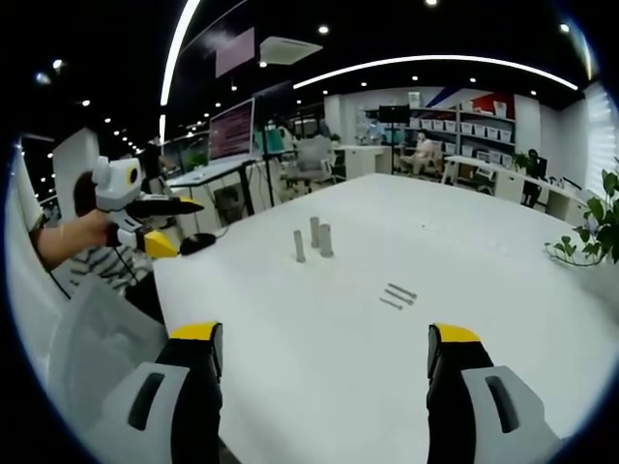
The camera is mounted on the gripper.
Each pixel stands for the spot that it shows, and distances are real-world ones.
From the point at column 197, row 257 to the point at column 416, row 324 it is 47.9 centimetres.
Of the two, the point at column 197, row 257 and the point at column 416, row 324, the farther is the point at column 197, row 257.
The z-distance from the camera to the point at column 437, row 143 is 401.2 centimetres.
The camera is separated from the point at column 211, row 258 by 43.0 centimetres.
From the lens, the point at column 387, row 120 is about 333.2 centimetres away.
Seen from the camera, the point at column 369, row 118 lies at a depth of 494.0 centimetres.
